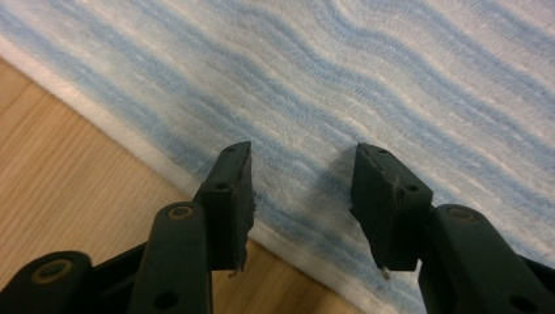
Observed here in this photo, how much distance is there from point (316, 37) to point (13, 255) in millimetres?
151

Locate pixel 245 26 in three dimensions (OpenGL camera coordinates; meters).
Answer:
(-0.013, 0.055, -0.119)

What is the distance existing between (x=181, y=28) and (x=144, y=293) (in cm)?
10.6

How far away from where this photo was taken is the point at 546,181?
11.1 cm

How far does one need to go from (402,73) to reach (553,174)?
7.0 cm

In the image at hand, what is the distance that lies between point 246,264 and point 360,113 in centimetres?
7.6

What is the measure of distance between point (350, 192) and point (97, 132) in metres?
0.106

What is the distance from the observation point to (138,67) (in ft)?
0.387

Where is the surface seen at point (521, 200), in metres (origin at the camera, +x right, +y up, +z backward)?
(0.096, -0.017, -0.111)

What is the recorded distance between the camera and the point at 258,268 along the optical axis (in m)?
0.112

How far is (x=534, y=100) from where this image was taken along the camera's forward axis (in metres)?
0.114

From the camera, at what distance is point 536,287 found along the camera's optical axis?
49 millimetres

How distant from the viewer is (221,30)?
0.390ft

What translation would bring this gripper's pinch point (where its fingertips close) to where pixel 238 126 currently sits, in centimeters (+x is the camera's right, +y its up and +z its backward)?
(-2.5, 2.0, -0.3)

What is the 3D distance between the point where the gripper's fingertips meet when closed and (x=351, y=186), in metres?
0.020

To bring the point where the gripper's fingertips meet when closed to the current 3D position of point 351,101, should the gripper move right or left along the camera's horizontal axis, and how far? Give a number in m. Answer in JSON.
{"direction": "right", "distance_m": 0.020}

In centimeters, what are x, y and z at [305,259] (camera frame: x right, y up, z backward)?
(1.1, -4.0, -11.2)

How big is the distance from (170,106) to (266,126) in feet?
0.132

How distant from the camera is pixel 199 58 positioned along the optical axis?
0.388 ft

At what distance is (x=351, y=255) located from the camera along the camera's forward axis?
4.41 inches

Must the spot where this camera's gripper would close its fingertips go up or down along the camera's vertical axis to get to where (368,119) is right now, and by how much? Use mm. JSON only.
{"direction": "up", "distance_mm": 23}

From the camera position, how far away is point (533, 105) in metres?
0.114
